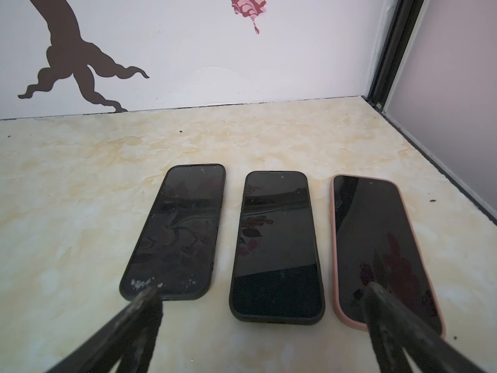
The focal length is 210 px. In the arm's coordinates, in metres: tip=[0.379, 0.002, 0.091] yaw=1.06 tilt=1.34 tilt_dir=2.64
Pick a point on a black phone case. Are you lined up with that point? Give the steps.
Black phone case: pixel (202, 292)
Spot straight below the gripper: (261, 349)
Error right in the picture ≈ -0.047 m
Error up in the picture ≈ 0.035 m
Picture right, in the arm's axes = (cos(yaw), sin(yaw)) = (cos(1.06), sin(1.06)) = (0.489, 0.872)
Picture up, in the arm's axes = (-sin(yaw), cos(yaw)) = (-0.872, 0.489)
Move = error right · picture right + error up · picture up = -0.047 · (0.489, 0.872) + 0.035 · (-0.872, 0.489) = (-0.054, -0.024) m
Target = tip + move = (0.379, 0.002) + (-0.054, -0.024) = (0.325, -0.022) m
Distance to move = √((-0.054)² + (-0.024)²) = 0.059 m
Lined up (within 0.02 m)? 0.059 ≥ 0.02, so no
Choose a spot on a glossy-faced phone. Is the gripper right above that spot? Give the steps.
Glossy-faced phone: pixel (376, 254)
Spot straight below the gripper: (261, 349)
Error right in the picture ≈ 0.102 m
Error up in the picture ≈ 0.059 m
Picture right, in the arm's axes = (cos(yaw), sin(yaw)) = (cos(1.06), sin(1.06)) = (0.489, 0.872)
Picture up, in the arm's axes = (-sin(yaw), cos(yaw)) = (-0.872, 0.489)
Move = error right · picture right + error up · picture up = 0.102 · (0.489, 0.872) + 0.059 · (-0.872, 0.489) = (-0.002, 0.118) m
Target = tip + move = (0.379, 0.002) + (-0.002, 0.118) = (0.377, 0.120) m
Distance to move = √((-0.002)² + 0.118²) = 0.118 m
Lined up (within 0.02 m)? 0.118 ≥ 0.02, so no
